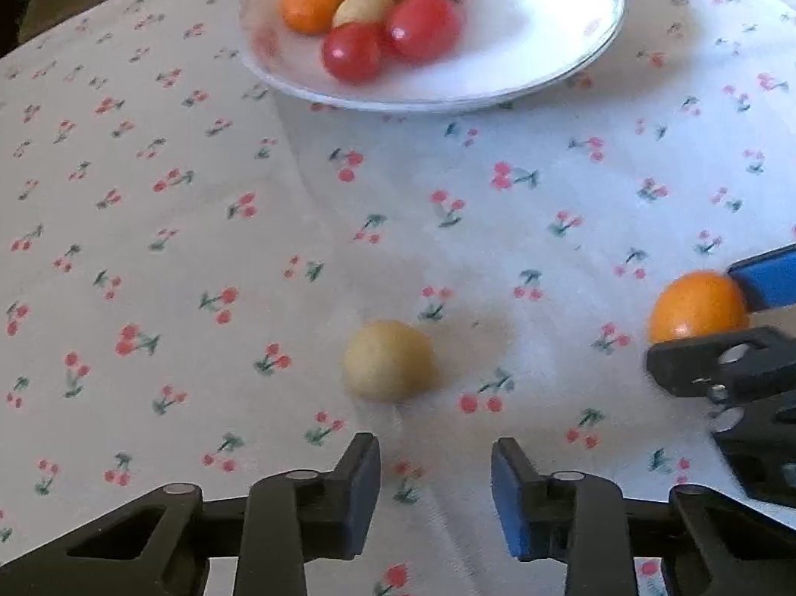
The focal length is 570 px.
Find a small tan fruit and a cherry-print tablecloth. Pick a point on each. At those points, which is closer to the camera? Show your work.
Small tan fruit: at (387, 371), depth ≈ 17.1 cm
Cherry-print tablecloth: at (136, 231), depth ≈ 21.3 cm
Comparison: 17.1 < 21.3
Closer to the camera: small tan fruit
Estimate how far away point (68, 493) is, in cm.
16.7
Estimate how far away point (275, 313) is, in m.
0.197
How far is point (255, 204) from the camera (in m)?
0.217
